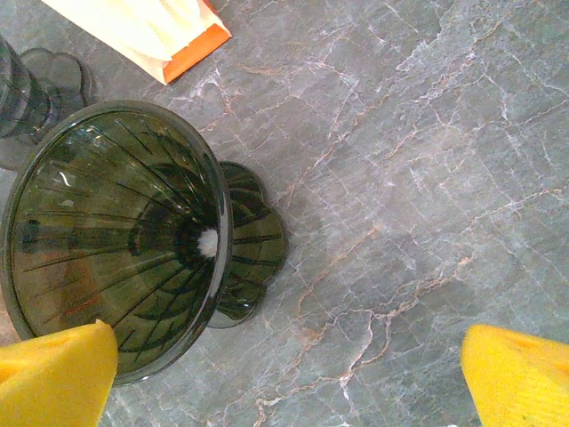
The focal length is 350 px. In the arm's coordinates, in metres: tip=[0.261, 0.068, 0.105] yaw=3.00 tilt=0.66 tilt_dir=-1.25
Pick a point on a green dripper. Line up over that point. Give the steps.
Green dripper: pixel (116, 241)
Spot straight below the gripper: (347, 300)
Error right in the picture ≈ -0.106 m
Error up in the picture ≈ 0.030 m
Picture right, in the arm's axes = (cos(yaw), sin(yaw)) = (cos(3.00), sin(3.00)) = (-0.990, 0.141)
Picture up, in the arm's axes = (-sin(yaw), cos(yaw)) = (-0.141, -0.990)
Move = error right * picture right + error up * picture up = -0.106 * (-0.990, 0.141) + 0.030 * (-0.141, -0.990) = (0.101, -0.045) m
Goal = tip + move = (0.261, 0.068) + (0.101, -0.045) = (0.362, 0.023) m
Distance to move = sqrt(0.101^2 + (-0.045)^2) = 0.111 m
Lined up to begin with (within 0.02 m)? 0.111 >= 0.02, so no
